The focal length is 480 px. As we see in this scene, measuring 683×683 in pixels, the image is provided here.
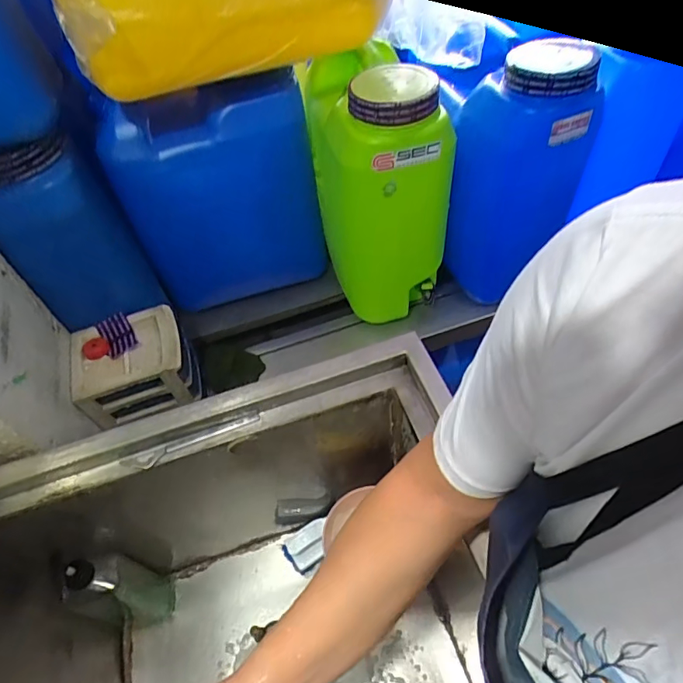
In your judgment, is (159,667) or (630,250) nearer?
(630,250)

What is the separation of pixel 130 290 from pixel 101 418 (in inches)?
9.04

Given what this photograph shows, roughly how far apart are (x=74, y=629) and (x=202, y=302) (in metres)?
0.604

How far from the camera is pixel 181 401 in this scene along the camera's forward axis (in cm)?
81.1

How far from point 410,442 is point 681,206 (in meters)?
0.443

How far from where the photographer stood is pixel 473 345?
1180 millimetres

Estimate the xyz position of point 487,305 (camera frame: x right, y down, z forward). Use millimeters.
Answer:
(294, -73, 970)

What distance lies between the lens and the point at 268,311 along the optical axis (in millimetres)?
1042

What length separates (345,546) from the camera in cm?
39.2

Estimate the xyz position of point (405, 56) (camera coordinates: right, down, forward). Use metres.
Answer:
(0.104, -0.465, 0.784)

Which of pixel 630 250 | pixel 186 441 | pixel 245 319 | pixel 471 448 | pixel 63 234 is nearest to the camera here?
pixel 630 250

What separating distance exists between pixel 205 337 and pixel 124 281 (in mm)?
212

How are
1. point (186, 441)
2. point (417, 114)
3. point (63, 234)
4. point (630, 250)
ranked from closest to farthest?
point (630, 250) < point (186, 441) < point (417, 114) < point (63, 234)

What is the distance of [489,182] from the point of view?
0.760 m

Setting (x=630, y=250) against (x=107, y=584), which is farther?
(x=107, y=584)

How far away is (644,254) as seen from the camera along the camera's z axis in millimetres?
204

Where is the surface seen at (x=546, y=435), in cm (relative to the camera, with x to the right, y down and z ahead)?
(10.7, 4.9, 25.2)

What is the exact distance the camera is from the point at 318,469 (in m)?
0.993

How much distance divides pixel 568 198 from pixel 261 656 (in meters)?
0.800

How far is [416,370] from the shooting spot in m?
0.586

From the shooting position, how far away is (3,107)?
55.4 centimetres

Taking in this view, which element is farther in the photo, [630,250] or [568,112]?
[568,112]

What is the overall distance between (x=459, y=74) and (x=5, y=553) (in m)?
0.940
